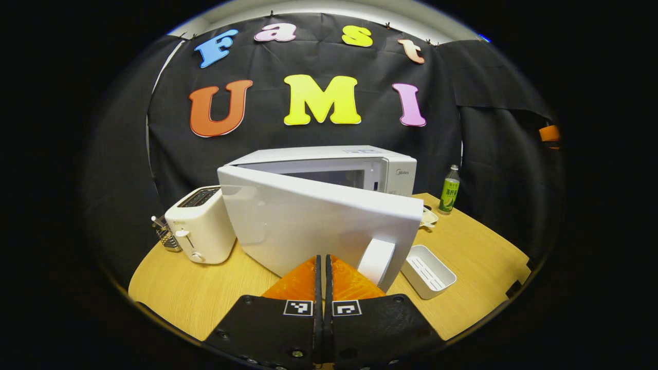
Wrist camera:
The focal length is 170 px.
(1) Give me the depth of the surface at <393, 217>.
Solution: 4.6 in
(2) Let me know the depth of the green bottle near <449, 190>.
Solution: 18.1 in
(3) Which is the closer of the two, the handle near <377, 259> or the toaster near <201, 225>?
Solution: the handle
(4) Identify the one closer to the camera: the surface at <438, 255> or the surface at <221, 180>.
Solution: the surface at <221, 180>
